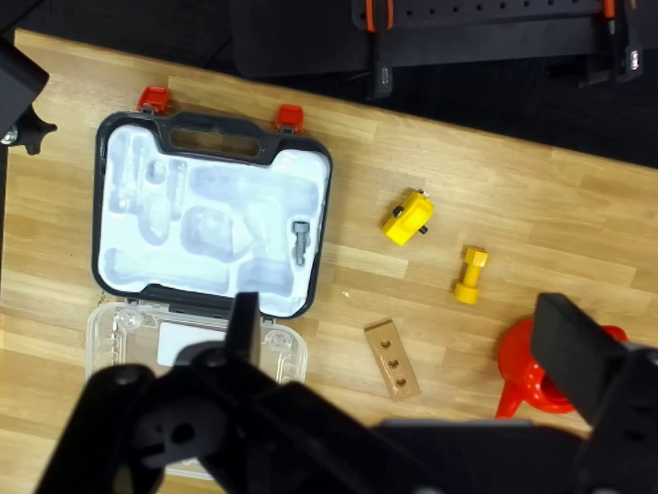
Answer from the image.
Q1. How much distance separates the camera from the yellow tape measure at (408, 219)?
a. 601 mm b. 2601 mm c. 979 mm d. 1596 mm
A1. a

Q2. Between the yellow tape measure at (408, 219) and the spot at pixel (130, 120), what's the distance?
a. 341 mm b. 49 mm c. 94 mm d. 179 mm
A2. a

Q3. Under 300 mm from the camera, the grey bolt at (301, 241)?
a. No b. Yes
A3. a

